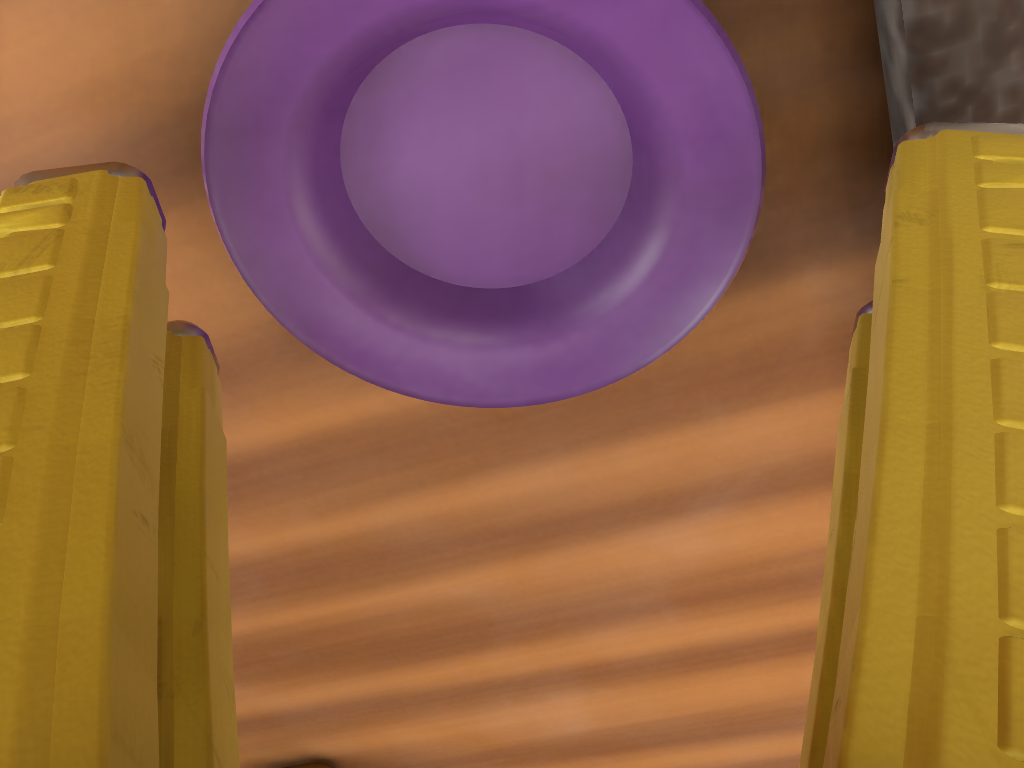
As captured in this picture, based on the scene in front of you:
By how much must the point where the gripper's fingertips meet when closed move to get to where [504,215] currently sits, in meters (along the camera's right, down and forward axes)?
(-0.003, -0.015, 0.035)

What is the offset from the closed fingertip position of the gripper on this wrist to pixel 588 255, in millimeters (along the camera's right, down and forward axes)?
(14, -8, 40)

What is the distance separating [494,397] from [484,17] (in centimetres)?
7.8

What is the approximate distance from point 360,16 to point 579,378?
0.084 metres

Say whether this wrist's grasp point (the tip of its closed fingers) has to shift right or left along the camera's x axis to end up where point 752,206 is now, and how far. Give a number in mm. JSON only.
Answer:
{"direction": "right", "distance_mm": 42}

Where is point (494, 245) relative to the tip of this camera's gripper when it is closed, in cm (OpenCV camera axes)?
(-0.5, -1.0, 3.9)

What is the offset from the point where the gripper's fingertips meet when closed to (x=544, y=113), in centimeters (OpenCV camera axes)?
(0.5, -3.1, 2.0)

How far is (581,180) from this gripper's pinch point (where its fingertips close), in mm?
38

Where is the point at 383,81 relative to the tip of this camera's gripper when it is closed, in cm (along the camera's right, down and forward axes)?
(-2.4, -3.6, 1.7)

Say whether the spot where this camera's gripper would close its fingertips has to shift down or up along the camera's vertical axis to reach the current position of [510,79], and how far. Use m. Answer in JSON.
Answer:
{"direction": "up", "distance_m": 0.036}

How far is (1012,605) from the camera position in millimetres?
68

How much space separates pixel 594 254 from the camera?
0.185 meters

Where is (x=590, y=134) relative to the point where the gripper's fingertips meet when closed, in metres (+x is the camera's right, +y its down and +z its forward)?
(0.013, -0.028, 0.023)

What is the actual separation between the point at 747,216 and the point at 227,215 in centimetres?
9.5

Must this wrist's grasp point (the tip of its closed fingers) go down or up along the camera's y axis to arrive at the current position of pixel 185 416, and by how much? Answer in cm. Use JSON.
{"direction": "down", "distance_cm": 2.3}

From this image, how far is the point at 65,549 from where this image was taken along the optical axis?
0.080m

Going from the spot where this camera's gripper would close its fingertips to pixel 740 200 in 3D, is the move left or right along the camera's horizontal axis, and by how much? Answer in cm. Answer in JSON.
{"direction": "right", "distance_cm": 4.0}

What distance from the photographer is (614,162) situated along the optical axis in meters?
0.172

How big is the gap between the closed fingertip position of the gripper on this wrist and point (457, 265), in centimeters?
4.5

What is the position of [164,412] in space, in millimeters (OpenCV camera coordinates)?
(-53, 4, 138)
